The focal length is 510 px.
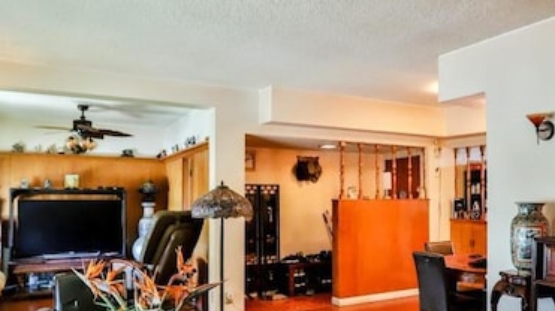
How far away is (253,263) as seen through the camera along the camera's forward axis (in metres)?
7.41

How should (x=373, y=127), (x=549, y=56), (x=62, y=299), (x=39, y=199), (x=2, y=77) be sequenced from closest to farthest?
(x=549, y=56)
(x=62, y=299)
(x=2, y=77)
(x=373, y=127)
(x=39, y=199)

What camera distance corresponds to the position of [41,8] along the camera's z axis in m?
3.69

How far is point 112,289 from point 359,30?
2536 mm

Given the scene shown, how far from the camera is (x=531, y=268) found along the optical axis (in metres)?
2.95

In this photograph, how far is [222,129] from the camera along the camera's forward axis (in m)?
5.95

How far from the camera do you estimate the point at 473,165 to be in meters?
7.05

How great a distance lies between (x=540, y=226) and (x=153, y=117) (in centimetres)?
631

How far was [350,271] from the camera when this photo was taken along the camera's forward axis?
656 centimetres

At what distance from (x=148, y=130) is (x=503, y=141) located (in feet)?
21.8

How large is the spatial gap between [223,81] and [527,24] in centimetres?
323

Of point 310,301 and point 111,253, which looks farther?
point 111,253

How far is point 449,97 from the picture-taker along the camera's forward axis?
418 cm

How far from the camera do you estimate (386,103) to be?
6.59m

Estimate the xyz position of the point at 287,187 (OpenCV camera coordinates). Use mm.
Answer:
(192, 530, 8295)

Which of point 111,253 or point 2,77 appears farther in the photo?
point 111,253

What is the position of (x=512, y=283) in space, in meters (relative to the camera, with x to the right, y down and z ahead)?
(1.51, 0.82, 3.04)

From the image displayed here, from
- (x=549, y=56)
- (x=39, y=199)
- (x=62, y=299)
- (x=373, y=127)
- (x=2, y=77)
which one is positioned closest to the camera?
(x=549, y=56)

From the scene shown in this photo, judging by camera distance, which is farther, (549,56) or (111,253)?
(111,253)

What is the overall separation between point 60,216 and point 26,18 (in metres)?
4.94

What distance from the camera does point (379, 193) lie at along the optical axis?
25.8ft

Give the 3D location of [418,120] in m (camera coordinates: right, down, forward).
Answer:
(1.93, -0.48, 6.80)

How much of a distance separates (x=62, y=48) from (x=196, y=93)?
1.52 m
